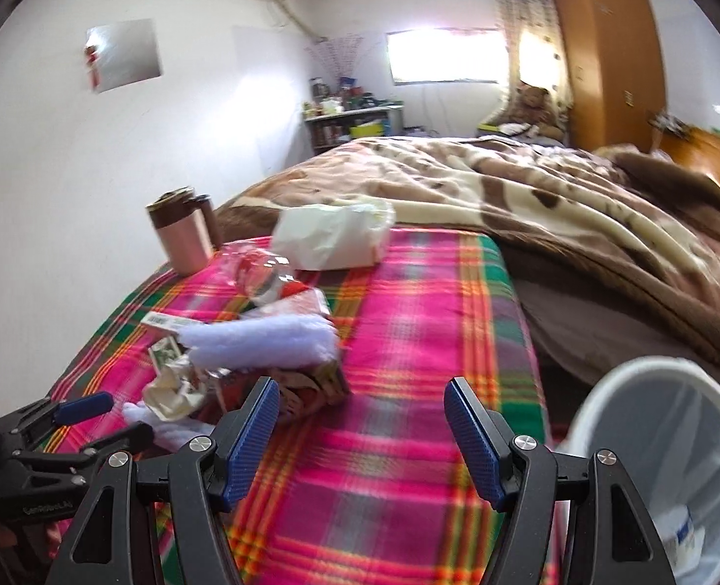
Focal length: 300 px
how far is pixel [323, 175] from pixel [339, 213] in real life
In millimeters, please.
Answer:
612 millimetres.
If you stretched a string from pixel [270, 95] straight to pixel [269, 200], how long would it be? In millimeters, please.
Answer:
1508 millimetres.
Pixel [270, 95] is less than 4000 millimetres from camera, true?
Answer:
Yes.
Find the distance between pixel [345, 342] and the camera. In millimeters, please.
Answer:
260 millimetres.
